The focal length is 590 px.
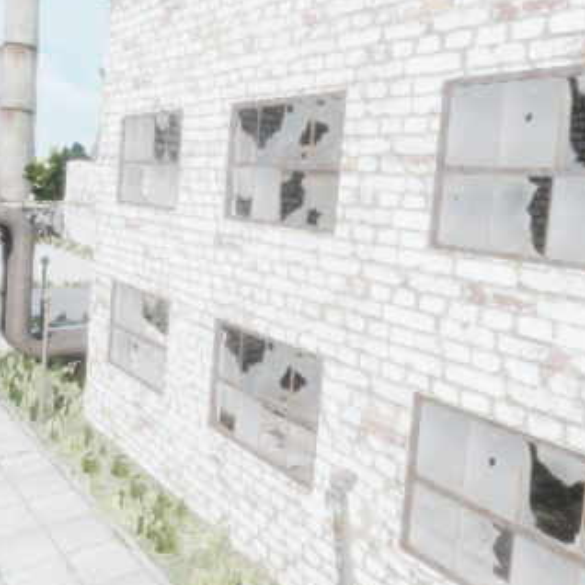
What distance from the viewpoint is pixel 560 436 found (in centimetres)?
657

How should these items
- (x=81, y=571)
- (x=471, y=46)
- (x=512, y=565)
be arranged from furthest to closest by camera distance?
(x=512, y=565)
(x=81, y=571)
(x=471, y=46)

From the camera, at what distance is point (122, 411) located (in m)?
14.1

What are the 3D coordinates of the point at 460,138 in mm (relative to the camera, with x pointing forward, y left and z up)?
(17462, -4986, 4643)

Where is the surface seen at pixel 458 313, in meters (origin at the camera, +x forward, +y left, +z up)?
(7.33, -2.00, -0.22)

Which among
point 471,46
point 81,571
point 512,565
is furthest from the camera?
point 512,565

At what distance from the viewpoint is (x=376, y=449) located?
8.43 metres

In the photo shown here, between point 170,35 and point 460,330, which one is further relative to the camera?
point 170,35

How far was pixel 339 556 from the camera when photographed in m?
9.07

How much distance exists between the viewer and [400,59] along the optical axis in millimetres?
7682

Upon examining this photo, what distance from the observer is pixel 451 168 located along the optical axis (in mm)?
7294

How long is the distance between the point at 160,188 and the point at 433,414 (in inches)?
393

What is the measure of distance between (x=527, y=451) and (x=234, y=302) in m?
9.23

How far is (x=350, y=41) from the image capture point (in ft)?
27.2

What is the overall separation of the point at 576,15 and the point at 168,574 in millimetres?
9831

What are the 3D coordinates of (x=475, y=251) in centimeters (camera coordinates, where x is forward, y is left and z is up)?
(715, -217, 53)

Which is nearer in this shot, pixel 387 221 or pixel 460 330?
pixel 460 330

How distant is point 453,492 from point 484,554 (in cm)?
407

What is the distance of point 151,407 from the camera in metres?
13.1

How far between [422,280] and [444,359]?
1011 millimetres

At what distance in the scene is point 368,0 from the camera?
7.99 metres

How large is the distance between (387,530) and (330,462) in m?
1.21

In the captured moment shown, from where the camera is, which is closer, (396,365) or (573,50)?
(573,50)
